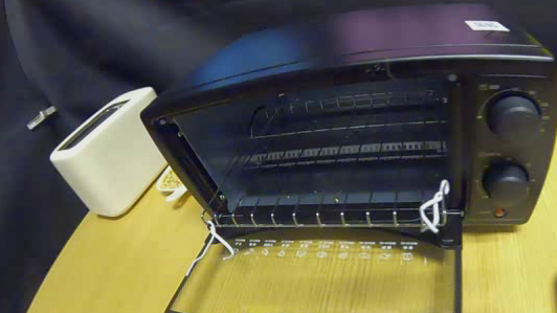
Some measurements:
The surface at (123, 242) has a depth from the camera of 50.0cm.
The surface at (252, 266) has a depth from the camera of 35.4cm.
Comparing the surface at (156, 156) with the surface at (326, 266), the nearer to the camera is the surface at (326, 266).
The picture puts the surface at (493, 23) at a depth of 24.9cm.
Straight-line distance, the surface at (156, 156) to the surface at (478, 176): 51.8cm.
A straight line from the surface at (466, 177) to the surface at (493, 23) would be 17.1cm long.
